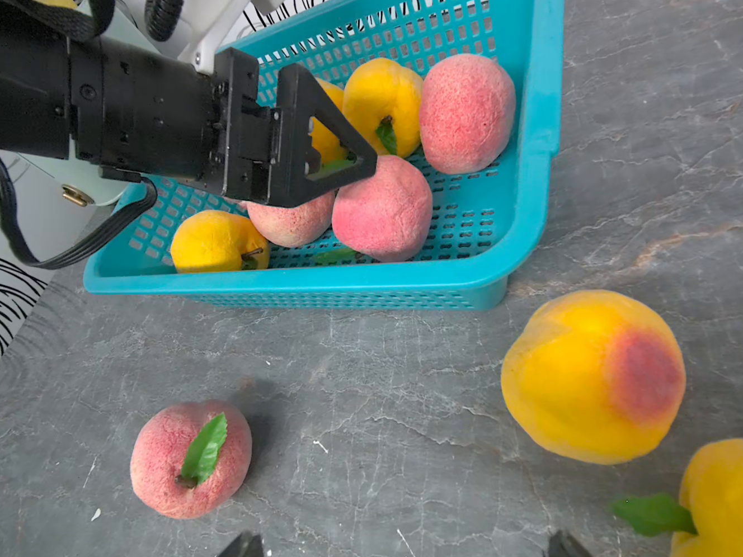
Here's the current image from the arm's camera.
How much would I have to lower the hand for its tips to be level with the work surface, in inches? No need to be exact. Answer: 6
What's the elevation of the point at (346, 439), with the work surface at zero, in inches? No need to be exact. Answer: 0
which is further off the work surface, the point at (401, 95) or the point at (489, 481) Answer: point at (401, 95)
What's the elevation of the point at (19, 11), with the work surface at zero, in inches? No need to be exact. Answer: 9
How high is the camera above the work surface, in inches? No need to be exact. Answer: 9
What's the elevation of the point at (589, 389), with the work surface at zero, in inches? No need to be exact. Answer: 3
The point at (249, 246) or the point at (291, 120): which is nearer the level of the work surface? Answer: point at (249, 246)
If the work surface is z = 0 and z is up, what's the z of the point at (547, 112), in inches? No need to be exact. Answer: 4
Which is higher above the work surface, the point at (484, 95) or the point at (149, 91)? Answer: point at (149, 91)
